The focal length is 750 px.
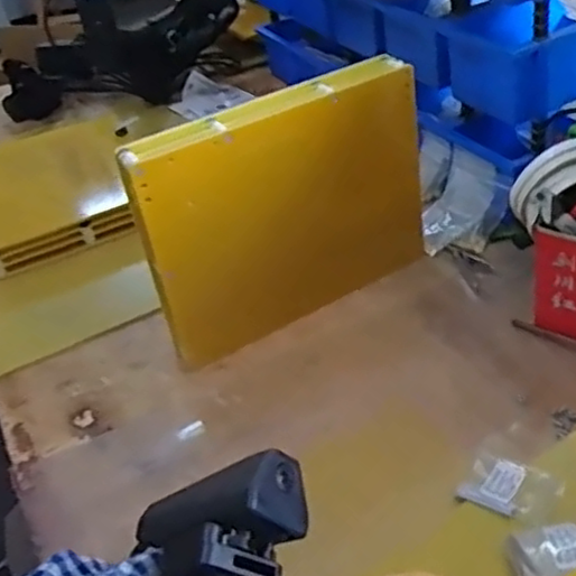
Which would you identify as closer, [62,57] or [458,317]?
[458,317]

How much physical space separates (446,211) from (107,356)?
34.7cm

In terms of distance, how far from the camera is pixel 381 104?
1.987 ft

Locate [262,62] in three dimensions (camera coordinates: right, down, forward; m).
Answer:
(-0.038, -0.339, 1.111)

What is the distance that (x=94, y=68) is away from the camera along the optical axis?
1196mm

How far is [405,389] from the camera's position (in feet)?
1.906

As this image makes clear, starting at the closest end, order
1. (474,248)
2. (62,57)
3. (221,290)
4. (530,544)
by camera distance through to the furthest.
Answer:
(530,544), (221,290), (474,248), (62,57)

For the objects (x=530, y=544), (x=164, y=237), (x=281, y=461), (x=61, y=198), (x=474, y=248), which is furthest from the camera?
(x=61, y=198)

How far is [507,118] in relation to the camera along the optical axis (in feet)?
2.147

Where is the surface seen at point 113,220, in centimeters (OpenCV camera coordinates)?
(-18.4, -7.3, 81.1)

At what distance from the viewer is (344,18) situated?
87.5 centimetres

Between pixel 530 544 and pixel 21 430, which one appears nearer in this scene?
pixel 530 544

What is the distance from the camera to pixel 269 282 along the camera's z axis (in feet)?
2.149

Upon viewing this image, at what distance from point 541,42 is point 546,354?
26.4cm

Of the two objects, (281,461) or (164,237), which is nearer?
(281,461)

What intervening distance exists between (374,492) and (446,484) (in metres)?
0.048

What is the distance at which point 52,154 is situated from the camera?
3.035 ft

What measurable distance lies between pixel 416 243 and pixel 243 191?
0.641 feet

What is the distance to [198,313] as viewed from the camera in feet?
2.087

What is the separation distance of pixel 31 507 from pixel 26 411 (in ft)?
0.298

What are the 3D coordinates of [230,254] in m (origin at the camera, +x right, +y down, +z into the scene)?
(-0.047, -0.027, 0.618)

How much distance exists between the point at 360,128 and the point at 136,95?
0.568 m

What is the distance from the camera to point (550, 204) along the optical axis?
1.720 feet
